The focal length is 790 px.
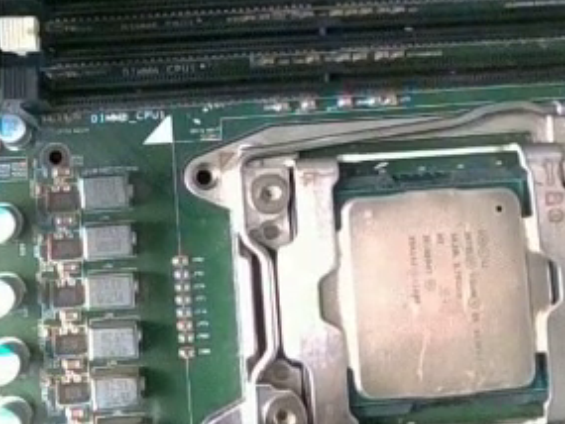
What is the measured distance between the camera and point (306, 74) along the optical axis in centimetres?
17.2

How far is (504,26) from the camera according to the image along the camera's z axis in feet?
0.583

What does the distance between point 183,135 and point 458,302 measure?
0.223 feet

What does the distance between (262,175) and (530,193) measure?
5.8 centimetres

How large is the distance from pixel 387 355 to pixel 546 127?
61 mm

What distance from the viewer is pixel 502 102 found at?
177 millimetres

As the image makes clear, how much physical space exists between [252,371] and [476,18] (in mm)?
91

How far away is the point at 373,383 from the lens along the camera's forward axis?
167 millimetres

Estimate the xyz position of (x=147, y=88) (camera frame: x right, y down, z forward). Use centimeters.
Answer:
(-3.0, -2.7, 16.8)

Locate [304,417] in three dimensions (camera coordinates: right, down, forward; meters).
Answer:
(0.004, 0.042, 0.167)

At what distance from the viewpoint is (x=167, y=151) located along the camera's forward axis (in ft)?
0.556

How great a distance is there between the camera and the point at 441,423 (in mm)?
174

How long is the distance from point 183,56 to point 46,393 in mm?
78

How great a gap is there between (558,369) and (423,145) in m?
0.055

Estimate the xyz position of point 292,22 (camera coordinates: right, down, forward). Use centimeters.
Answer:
(0.2, -4.2, 17.2)

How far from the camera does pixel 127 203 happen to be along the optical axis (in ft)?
0.531

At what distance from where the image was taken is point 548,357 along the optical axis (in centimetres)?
17.3

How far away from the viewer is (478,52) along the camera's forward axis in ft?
0.581
